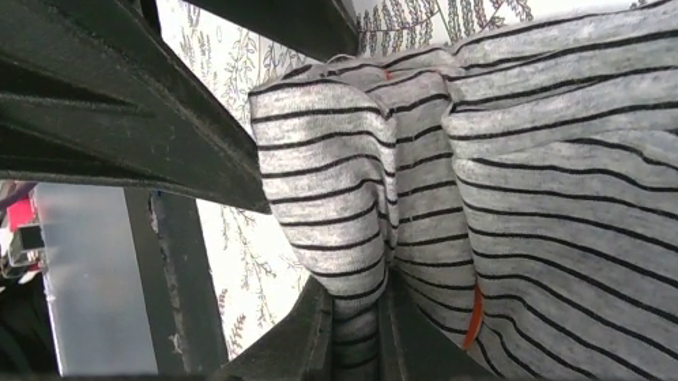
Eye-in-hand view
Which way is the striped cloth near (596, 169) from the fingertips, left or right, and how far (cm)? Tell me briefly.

That's 5.0 centimetres right.

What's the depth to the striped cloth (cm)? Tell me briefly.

11.1 centimetres.

